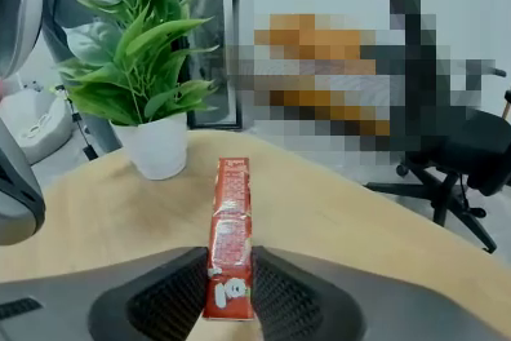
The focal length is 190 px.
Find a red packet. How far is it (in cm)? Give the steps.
Pixel: (229, 239)
Edges: (209, 238), (250, 238)
Apparent size = 250 - 209 = 41 px
Actual size ≈ 2.5 cm
Depth = focal length × actual size / apparent size = 190 × 2.5 / 41 = 11.6 cm
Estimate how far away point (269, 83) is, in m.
1.536
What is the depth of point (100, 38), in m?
0.159
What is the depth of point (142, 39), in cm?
14.5
